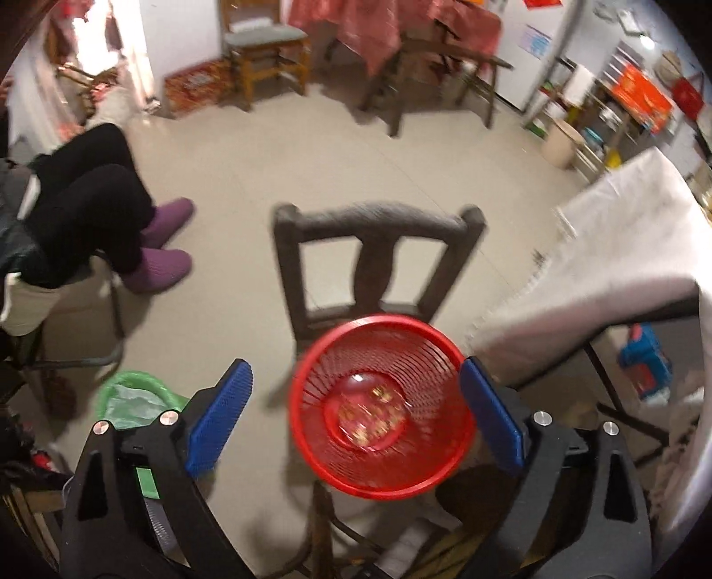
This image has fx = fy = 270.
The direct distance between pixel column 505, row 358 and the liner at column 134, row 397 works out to 651 mm.
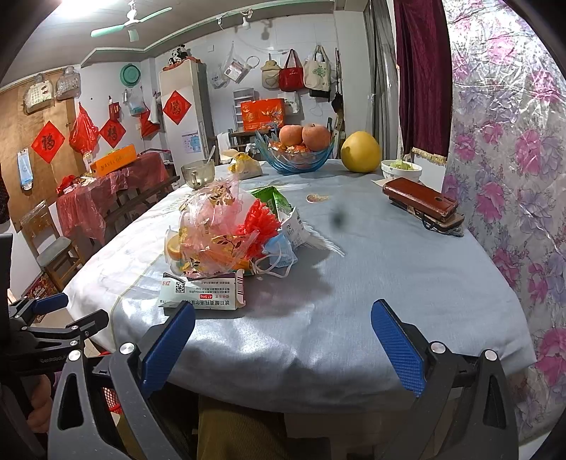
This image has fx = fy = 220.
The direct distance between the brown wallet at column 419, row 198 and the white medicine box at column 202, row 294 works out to 386 mm.
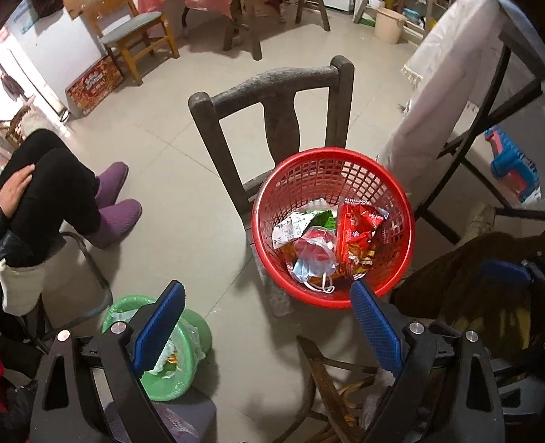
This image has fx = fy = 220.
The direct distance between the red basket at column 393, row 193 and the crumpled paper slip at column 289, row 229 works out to 152 mm.
